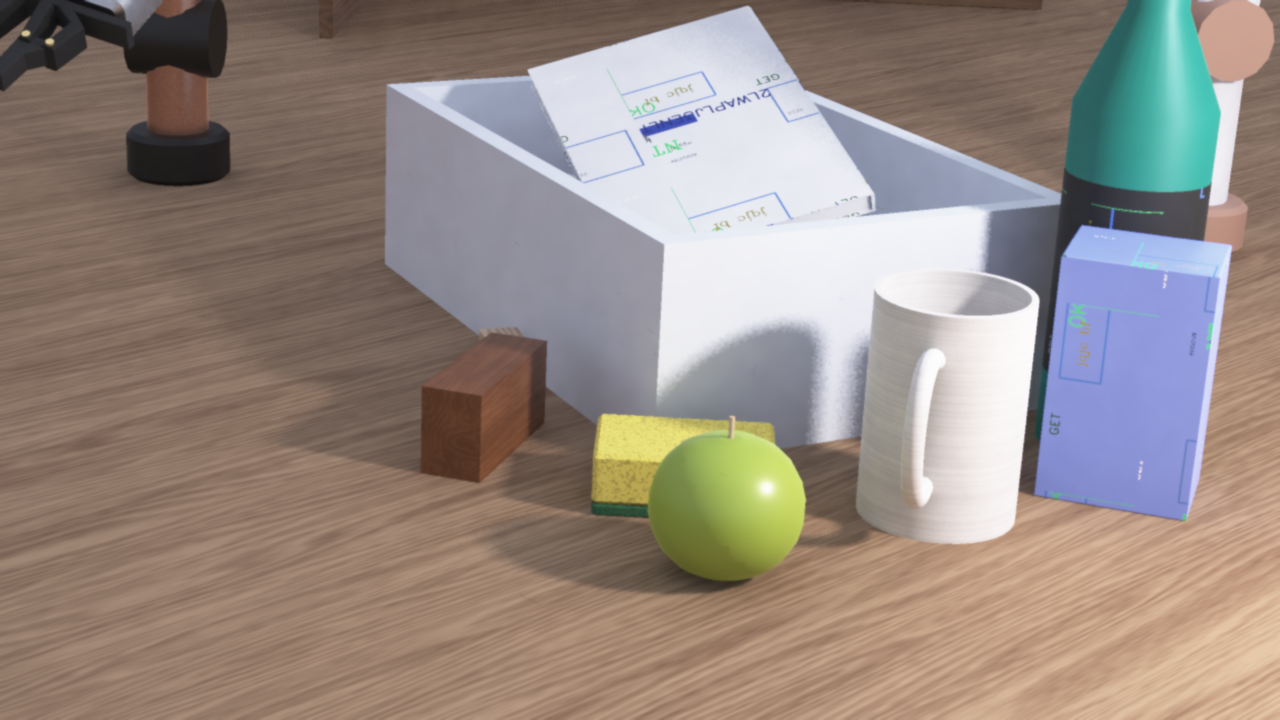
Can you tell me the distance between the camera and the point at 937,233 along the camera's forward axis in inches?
46.14

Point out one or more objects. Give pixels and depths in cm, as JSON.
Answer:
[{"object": "block", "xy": [483, 407], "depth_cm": 109.4}, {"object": "box", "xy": [1131, 371], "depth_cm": 108.6}]

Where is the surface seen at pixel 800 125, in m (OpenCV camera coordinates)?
(0.094, -0.137, 1.284)

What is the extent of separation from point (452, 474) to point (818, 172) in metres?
0.291

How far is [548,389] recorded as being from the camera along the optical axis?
4.062ft

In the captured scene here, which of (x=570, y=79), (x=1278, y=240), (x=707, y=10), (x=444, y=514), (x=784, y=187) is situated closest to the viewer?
(x=444, y=514)

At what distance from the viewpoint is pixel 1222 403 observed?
4.161 feet

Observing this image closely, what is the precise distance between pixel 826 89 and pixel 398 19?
0.486 metres

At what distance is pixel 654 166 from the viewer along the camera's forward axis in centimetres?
127.4

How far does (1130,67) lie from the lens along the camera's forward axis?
3.653 feet

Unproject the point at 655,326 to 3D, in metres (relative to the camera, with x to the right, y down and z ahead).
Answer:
(0.008, -0.017, 1.114)

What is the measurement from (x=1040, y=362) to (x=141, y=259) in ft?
1.930

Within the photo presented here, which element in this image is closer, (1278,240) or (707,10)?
(1278,240)

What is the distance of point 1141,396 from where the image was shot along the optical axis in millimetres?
1088

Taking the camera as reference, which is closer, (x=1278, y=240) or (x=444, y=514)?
(x=444, y=514)

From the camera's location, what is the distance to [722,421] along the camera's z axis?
111.2cm

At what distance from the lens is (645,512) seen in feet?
3.514
